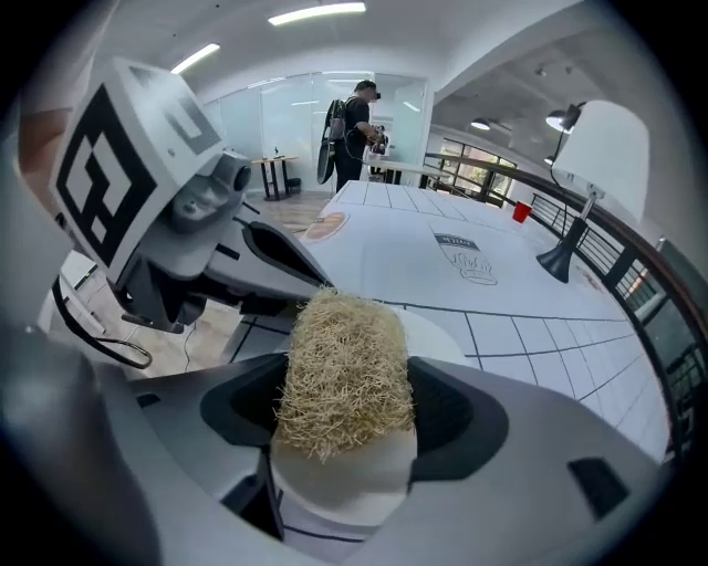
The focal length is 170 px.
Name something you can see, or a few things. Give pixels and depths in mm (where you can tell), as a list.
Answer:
- plate [355, 488]
- scrubber [345, 369]: 73 mm
- person [355, 122]

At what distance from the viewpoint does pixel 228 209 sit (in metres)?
0.090

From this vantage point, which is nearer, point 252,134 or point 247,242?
point 247,242

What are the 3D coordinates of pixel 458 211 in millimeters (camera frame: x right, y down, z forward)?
(318, -197, 423)

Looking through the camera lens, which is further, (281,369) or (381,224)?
(381,224)

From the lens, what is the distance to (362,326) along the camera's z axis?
0.094 meters

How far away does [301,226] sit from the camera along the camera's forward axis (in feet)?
6.683

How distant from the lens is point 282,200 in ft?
9.453

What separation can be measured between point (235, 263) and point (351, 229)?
232mm

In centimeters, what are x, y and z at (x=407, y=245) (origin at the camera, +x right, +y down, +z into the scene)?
(9.0, -5.1, 25.3)

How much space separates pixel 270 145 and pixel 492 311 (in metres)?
4.399

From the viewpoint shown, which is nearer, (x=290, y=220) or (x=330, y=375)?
(x=330, y=375)

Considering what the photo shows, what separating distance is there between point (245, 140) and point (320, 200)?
2.492 meters

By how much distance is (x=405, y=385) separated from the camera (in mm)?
73

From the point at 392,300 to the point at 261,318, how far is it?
13.0cm

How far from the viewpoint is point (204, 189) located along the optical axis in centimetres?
6.6

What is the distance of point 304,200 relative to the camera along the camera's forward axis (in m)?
2.854

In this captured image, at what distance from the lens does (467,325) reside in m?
0.146
